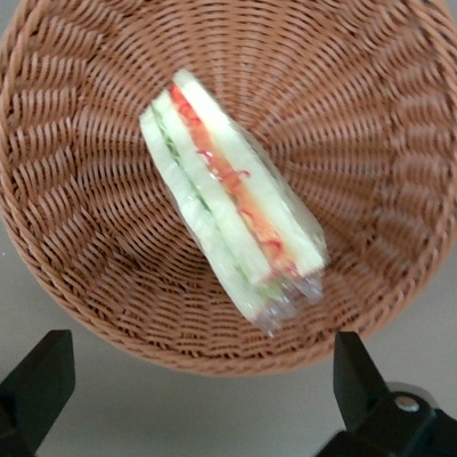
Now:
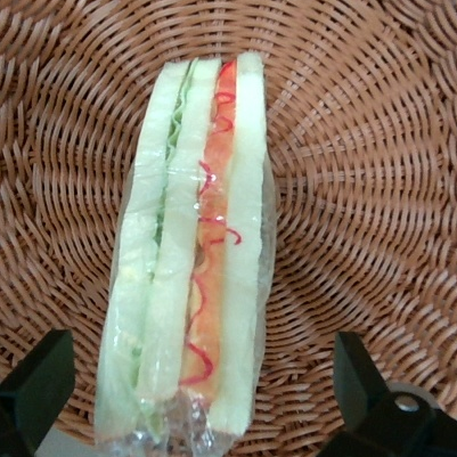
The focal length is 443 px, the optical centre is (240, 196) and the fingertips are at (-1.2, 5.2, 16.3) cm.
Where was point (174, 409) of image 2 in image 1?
[277, 278]
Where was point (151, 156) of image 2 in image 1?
[170, 171]
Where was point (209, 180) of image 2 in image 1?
[208, 157]
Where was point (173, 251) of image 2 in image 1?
[216, 205]
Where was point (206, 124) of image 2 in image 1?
[185, 129]
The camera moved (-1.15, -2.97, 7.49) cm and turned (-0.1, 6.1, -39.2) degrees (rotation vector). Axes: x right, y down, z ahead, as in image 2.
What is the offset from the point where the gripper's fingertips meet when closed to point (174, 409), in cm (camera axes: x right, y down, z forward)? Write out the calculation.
Same point in image 1: (277, 278)
Lens distortion: small
Corrected for the turn = (277, 278) rotated by (0.1, -6.1, 39.2) degrees = (173, 267)
Disparity in y = 267 - 409 = -142 px
Pixels from centre = 267 - 196 = 71 px
Depth = (focal length * move down - pixels from centre * move ahead) / disparity = (443 * (-2.97) - 71 * 7.49) / (-142) = (-1315.71 - 531.79) / (-142) = -1847.5 / (-142) = 13.0 cm
Right of the camera = (x - centre x) * depth / focal length = (174 - 240) * 13.0 / 443 = -1.9 cm
Down from the camera = (y - centre y) * depth / focal length = (409 - 196) * 13.0 / 443 = 6.3 cm
Offset = (right, down, depth) - fingertips = (-1.9, 6.3, 13.0) - (-1.2, 5.2, 16.3) = (-0.7, 1.1, -3.3) cm
Is that point where the fingertips would close? maybe
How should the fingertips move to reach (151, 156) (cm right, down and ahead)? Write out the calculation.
Same point in image 1: (170, 171)
Lens distortion: small
Corrected for the turn = (170, 171) rotated by (0.1, -6.1, 39.2) degrees = (157, 115)
Disparity in y = 115 - 156 = -41 px
Pixels from centre = 115 - 196 = -81 px
Depth = (focal length * move down - pixels from centre * move ahead) / disparity = (443 * (-2.97) - (-81) * 7.49) / (-41) = (-1315.71 - (-606.69)) / (-41) = -709.02 / (-41) = 17.3 cm
Right of the camera = (x - centre x) * depth / focal length = (151 - 240) * 17.3 / 443 = -3.5 cm
Down from the camera = (y - centre y) * depth / focal length = (156 - 196) * 17.3 / 443 = -1.6 cm
Offset = (right, down, depth) - fingertips = (-3.5, -1.6, 17.3) - (-1.2, 5.2, 16.3) = (-2.3, -6.8, 1.0) cm
Is that point where the fingertips would close? no
